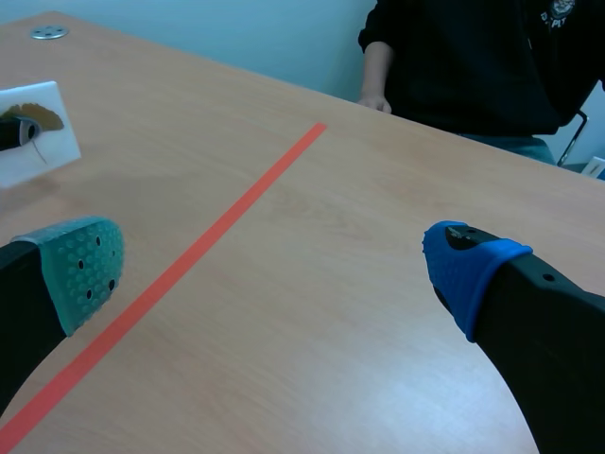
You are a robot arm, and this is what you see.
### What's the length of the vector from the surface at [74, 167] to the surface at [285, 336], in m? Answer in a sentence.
In the real scene, the surface at [74, 167] and the surface at [285, 336] are separated by 0.383 meters, point to point.

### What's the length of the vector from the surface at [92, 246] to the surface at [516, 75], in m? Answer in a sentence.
In the real scene, the surface at [92, 246] and the surface at [516, 75] are separated by 0.829 meters, point to point.

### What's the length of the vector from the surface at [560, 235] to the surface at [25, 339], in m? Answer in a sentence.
In the real scene, the surface at [560, 235] and the surface at [25, 339] are separated by 0.541 meters, point to point.

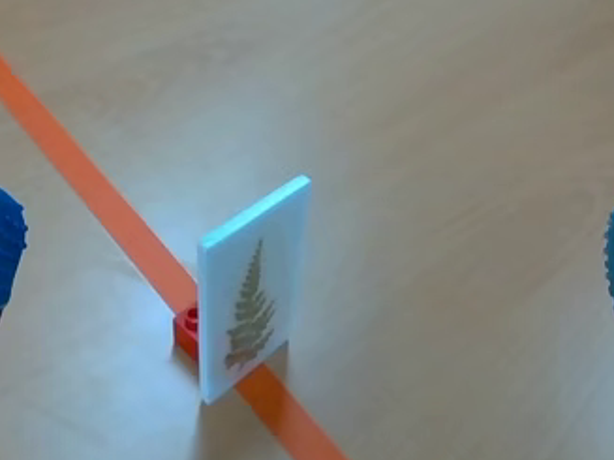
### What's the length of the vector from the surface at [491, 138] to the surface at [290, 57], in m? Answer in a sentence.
In the real scene, the surface at [491, 138] and the surface at [290, 57] are separated by 0.148 meters, point to point.

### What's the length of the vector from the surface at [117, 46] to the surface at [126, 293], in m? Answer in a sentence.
In the real scene, the surface at [117, 46] and the surface at [126, 293] are separated by 0.202 meters, point to point.

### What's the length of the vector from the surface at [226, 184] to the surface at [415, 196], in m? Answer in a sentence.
In the real scene, the surface at [226, 184] and the surface at [415, 196] are separated by 0.114 meters, point to point.

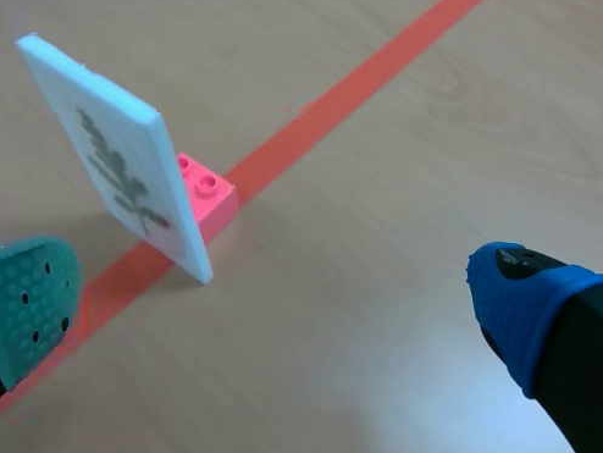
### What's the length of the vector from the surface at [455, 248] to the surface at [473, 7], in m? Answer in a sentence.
In the real scene, the surface at [455, 248] and the surface at [473, 7] are separated by 0.181 meters, point to point.

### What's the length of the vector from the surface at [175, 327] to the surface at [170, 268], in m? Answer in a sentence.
In the real scene, the surface at [175, 327] and the surface at [170, 268] are separated by 0.027 meters, point to point.

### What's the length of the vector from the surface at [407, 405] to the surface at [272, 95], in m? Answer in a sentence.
In the real scene, the surface at [407, 405] and the surface at [272, 95] are separated by 0.171 meters, point to point.

